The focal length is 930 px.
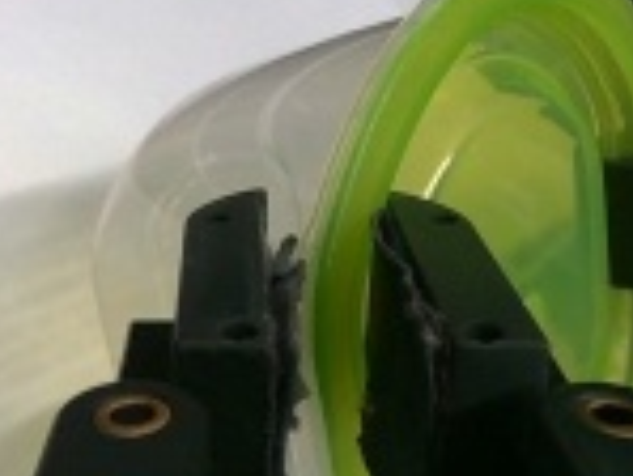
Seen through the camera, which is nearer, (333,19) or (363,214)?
(363,214)

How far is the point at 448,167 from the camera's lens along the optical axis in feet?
0.547

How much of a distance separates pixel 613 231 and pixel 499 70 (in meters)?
0.035

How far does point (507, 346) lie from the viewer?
77 millimetres

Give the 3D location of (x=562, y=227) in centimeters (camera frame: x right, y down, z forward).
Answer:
(4.4, -0.2, 17.1)

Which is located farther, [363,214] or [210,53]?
[210,53]

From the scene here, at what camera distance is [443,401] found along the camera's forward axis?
78mm

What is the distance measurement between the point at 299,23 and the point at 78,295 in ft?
0.499

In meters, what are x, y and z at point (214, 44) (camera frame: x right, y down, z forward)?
(-0.031, -0.058, 0.274)

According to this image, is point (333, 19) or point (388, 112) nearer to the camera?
point (388, 112)

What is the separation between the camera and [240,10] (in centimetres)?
29.1

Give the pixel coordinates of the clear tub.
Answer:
(227, 159)

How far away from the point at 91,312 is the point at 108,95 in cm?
7.1

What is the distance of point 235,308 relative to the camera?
0.083m

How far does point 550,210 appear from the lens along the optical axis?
0.171 m

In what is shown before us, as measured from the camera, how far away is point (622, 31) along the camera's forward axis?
16.9 cm

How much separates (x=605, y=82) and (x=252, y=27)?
14.6 centimetres

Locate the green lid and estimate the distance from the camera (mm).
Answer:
(490, 138), 168 mm

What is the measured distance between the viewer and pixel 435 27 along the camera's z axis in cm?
11.8
